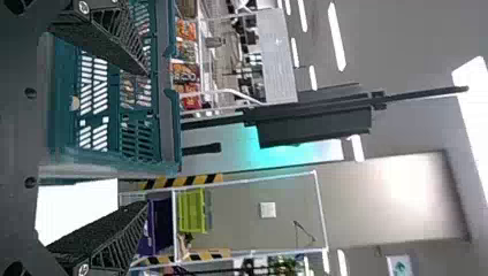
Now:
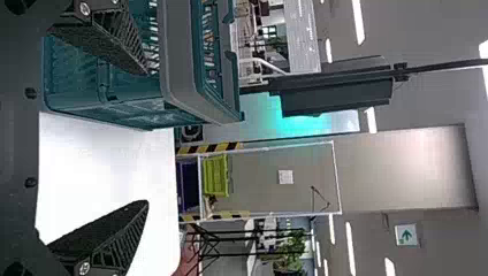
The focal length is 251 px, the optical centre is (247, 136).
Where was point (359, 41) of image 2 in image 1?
[341, 68]
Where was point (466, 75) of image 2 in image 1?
[443, 103]
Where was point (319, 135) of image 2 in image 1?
[303, 164]
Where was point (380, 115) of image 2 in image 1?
[366, 142]
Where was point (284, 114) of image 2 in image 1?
[262, 145]
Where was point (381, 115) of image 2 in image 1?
[367, 142]
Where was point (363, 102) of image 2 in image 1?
[342, 132]
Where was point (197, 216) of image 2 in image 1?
[172, 257]
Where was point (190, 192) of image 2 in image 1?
[162, 232]
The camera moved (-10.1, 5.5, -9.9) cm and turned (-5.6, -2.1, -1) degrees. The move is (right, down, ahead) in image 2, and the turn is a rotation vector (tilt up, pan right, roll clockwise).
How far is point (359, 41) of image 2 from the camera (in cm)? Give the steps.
Match in image 1: (341, 68)
Lens distortion: small
With the camera's turn undone = (341, 68) rotated by (5.6, 2.1, 1) degrees = (356, 41)
Parallax in x = 356 - 359 = -3 px, too small to triangulate
Estimated depth ~ 424.5 cm
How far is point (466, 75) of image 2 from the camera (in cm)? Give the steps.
Match in image 1: (443, 103)
Lens distortion: small
With the camera's turn undone = (443, 103) rotated by (5.6, 2.1, 1) degrees = (463, 80)
Parallax in y = 80 - 75 = 5 px, too small to triangulate
Estimated depth ~ 204.9 cm
